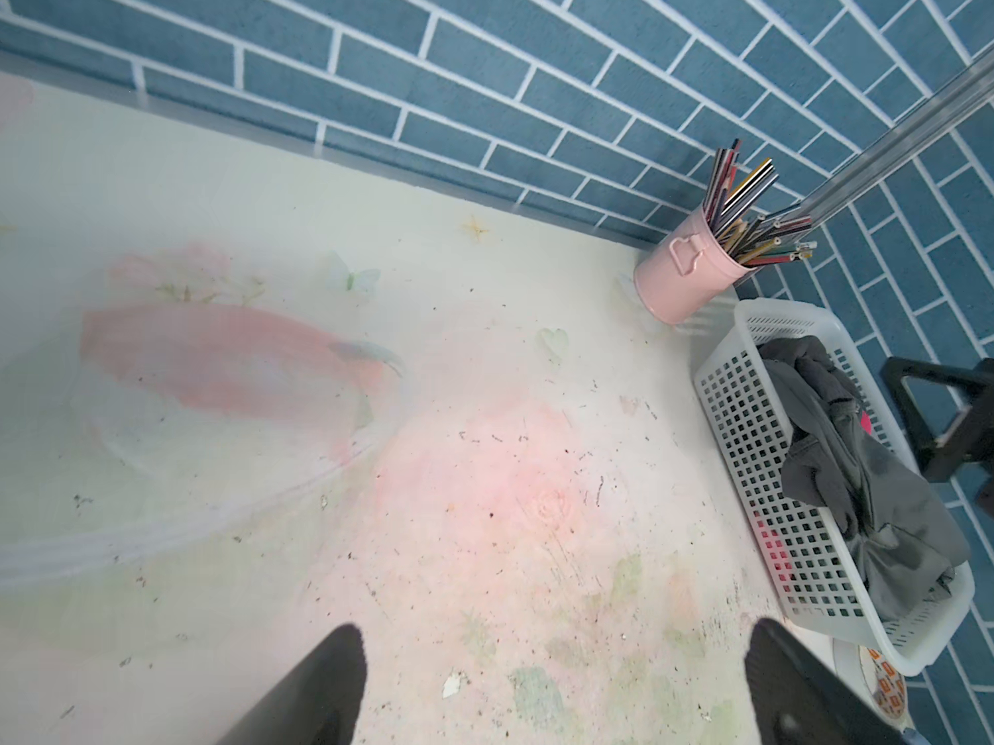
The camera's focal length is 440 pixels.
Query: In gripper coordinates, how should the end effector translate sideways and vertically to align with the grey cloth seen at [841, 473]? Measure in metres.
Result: 0.264 m to the right / 0.160 m down
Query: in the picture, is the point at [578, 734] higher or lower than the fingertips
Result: lower
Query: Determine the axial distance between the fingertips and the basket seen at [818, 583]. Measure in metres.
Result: 0.237 m
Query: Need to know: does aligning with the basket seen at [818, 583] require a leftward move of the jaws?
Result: nope
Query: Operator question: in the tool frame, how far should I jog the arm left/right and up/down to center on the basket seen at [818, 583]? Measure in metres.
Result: 0.261 m to the right / 0.266 m down
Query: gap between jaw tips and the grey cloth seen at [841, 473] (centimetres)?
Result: 40.4 cm
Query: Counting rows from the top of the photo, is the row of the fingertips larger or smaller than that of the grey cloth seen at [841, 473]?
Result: larger
